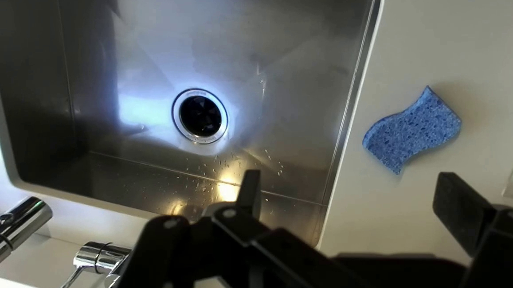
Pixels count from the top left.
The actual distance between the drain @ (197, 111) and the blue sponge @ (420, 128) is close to 43.1cm.
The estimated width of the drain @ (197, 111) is 11.6cm.
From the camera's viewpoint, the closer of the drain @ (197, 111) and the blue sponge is the blue sponge.
